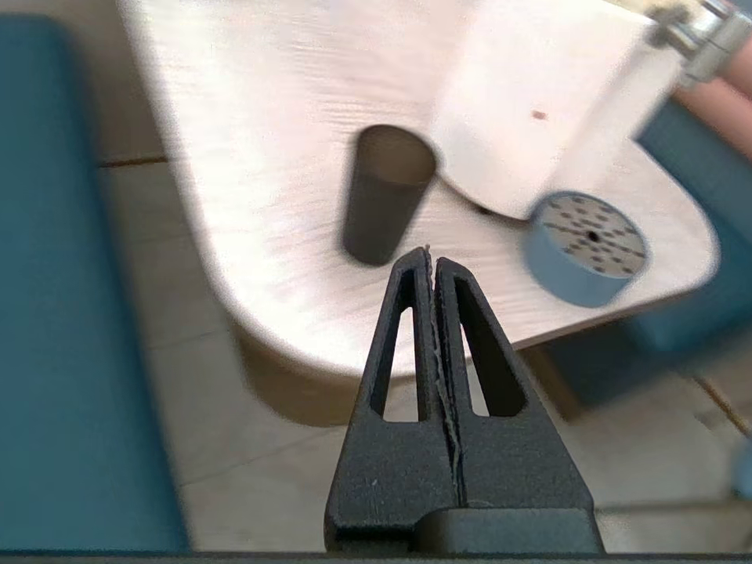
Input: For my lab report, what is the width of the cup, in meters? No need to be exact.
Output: 0.07 meters.
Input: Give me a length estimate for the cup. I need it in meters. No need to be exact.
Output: 0.13 meters.
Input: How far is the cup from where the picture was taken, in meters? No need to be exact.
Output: 0.42 meters.
